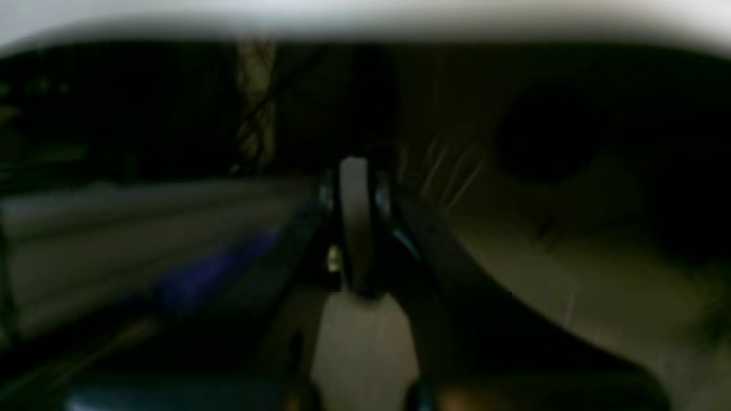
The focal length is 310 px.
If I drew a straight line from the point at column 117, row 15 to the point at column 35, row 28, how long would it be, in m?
Approximately 0.063 m
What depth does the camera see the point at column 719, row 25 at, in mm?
Approximately 114 mm
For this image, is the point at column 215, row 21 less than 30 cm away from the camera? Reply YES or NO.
YES
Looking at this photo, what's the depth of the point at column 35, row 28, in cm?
Approximately 18.4 cm
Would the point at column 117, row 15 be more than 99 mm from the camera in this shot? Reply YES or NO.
YES
